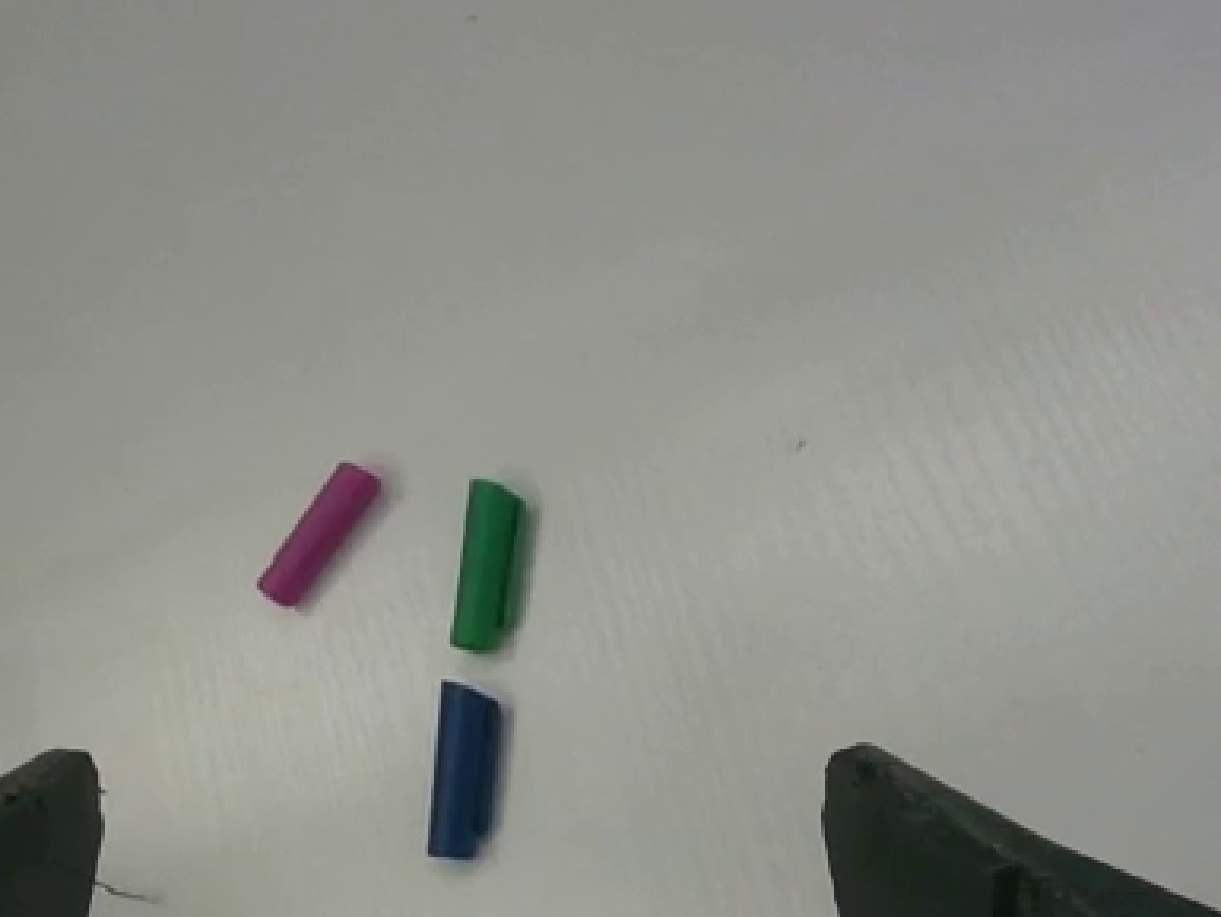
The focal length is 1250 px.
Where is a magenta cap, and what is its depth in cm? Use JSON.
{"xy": [353, 487], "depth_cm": 32.1}
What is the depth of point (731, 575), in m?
0.286
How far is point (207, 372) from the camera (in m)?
0.359
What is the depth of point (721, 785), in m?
0.277
